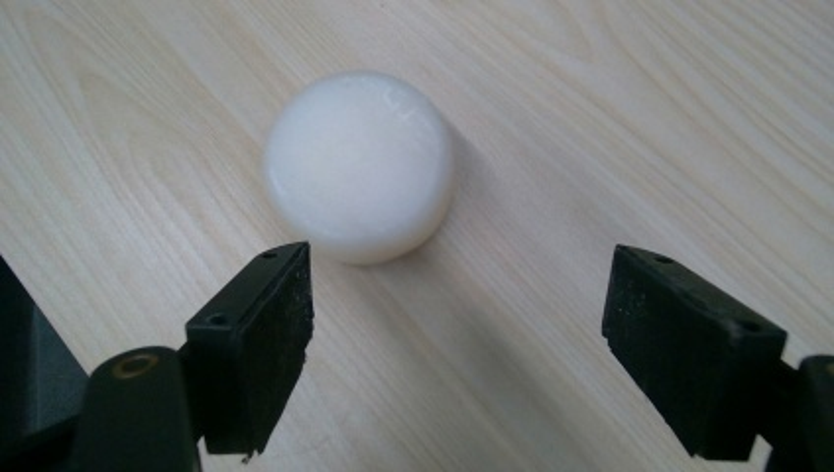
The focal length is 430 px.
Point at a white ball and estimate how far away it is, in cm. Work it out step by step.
Pixel: (360, 162)
Edge pixels: (359, 73), (359, 262)
Size in the image = 262 - 73 = 189 px
Physical size: about 6.4 cm
Depth = focal length * physical size / size in the image = 430 * 6.4 / 189 = 14.6 cm
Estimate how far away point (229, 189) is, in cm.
17.5
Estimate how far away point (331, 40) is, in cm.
18.8
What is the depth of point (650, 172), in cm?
17.4
